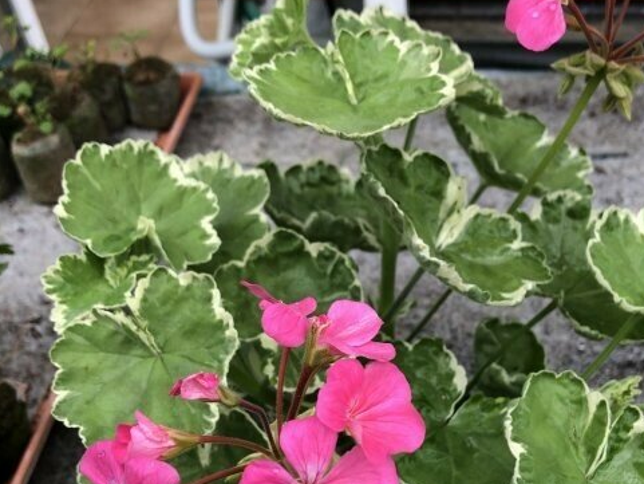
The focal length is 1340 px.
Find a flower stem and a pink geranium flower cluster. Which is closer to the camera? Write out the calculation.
Flower stem: at (557, 141), depth ~ 46.1 cm
Pink geranium flower cluster: at (272, 471), depth ~ 34.6 cm
Depths: 34.6 < 46.1
Answer: pink geranium flower cluster
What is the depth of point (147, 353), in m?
0.450
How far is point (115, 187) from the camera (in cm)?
49.1
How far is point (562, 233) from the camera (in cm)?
51.2
